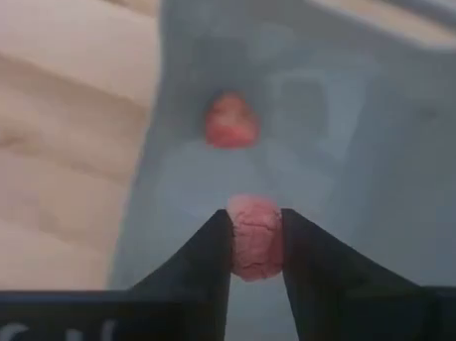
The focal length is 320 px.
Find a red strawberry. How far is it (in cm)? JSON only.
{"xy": [230, 118], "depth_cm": 16.2}
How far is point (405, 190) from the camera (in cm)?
19.3
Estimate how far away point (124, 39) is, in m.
0.17
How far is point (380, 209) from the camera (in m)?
0.20
